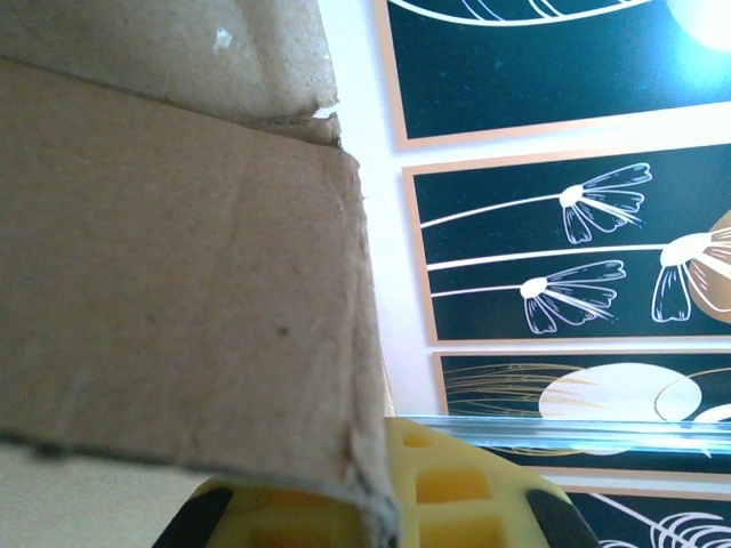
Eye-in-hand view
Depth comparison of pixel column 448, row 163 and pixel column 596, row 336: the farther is pixel column 596, row 336.
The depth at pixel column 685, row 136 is 0.42 metres.
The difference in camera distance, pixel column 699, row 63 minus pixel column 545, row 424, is -0.47 metres.
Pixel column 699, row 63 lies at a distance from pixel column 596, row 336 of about 0.39 metres.
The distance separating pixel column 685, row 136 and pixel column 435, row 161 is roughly 0.23 metres.
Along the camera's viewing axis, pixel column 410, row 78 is 0.41 metres out.
